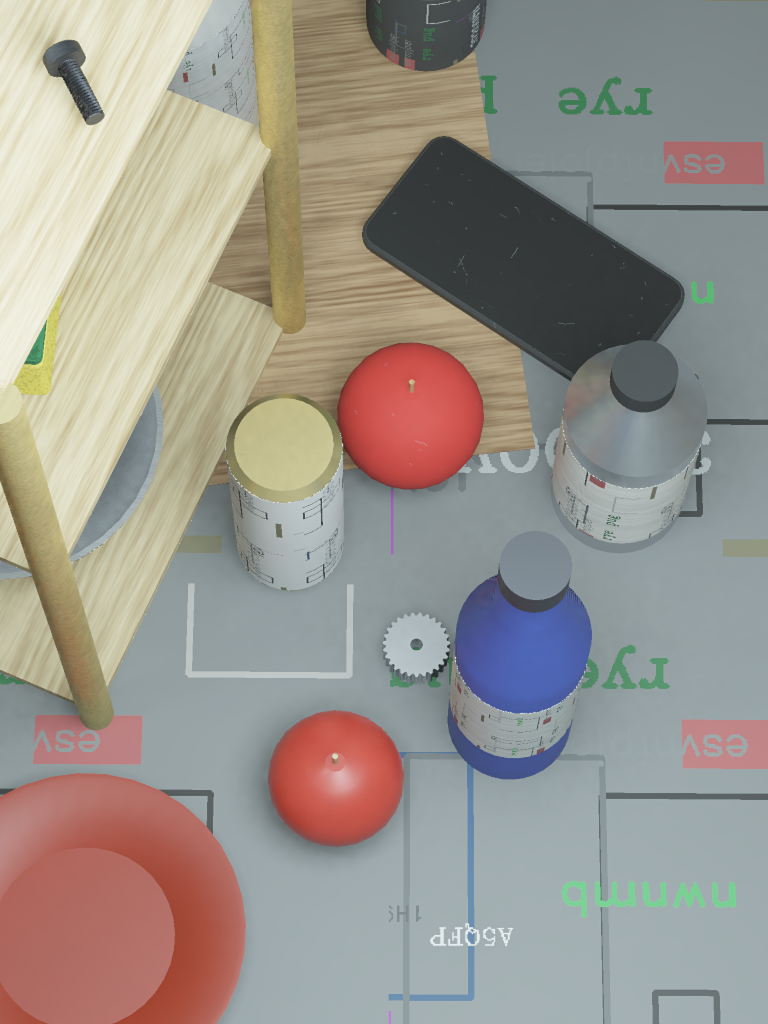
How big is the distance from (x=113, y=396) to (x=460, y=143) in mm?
335

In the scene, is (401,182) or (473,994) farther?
(401,182)

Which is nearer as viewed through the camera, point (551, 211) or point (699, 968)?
point (699, 968)

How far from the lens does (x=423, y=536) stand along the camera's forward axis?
1.434m

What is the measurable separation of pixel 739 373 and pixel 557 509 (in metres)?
0.122

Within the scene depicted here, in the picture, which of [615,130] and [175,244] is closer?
[175,244]

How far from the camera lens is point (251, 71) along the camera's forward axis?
4.703ft

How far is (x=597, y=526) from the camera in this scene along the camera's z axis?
140.2 centimetres

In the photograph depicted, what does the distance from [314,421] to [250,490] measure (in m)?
0.043

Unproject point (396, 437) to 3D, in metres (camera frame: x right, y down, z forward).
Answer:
(0.006, -0.036, 1.386)

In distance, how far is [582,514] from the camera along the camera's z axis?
1.399 meters

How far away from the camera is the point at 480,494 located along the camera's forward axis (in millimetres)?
1442

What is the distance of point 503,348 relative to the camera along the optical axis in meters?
1.468

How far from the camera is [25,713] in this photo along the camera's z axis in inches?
55.17

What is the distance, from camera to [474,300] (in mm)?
1468

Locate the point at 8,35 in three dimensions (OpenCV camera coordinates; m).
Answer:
(-0.140, -0.178, 1.075)

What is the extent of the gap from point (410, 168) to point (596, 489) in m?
0.231
